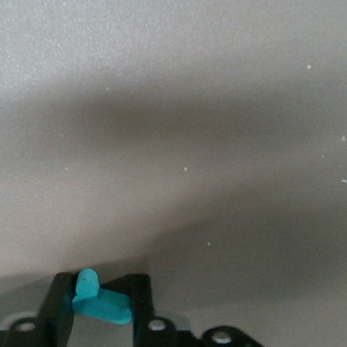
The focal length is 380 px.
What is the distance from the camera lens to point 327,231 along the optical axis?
0.536 ft

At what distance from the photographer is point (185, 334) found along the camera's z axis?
0.412ft

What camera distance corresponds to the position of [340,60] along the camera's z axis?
14.6 centimetres

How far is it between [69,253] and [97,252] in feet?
0.038

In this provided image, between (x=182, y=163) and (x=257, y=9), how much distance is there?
62mm

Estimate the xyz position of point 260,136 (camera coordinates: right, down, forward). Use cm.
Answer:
(3.3, -1.5, 14.9)

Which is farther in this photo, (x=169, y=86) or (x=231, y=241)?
(x=231, y=241)

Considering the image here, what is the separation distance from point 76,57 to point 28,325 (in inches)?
3.62

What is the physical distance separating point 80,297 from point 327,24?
0.140 metres

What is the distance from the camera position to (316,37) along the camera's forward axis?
142 mm

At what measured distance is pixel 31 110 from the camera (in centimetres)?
13.4

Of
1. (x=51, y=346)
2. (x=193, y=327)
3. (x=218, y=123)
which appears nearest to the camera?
(x=51, y=346)

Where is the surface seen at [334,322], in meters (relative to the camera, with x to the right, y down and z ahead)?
(0.069, 0.064, 0.175)

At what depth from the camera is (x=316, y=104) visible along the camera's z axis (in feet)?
0.488

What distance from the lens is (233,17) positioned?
13.6 centimetres

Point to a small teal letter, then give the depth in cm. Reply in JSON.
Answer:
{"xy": [105, 304], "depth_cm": 15.1}

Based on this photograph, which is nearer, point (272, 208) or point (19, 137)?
point (19, 137)

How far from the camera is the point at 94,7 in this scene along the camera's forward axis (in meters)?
0.128
